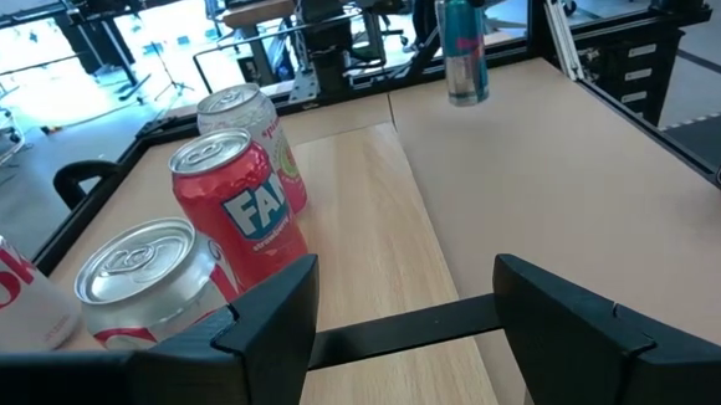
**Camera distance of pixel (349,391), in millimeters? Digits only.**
249

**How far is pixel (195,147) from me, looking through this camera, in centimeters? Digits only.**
28.0

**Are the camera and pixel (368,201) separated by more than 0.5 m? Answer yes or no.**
No

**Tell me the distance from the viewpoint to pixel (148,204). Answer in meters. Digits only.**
0.585

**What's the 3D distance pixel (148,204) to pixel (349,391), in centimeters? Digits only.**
46.5

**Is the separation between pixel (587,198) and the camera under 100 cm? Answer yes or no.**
Yes

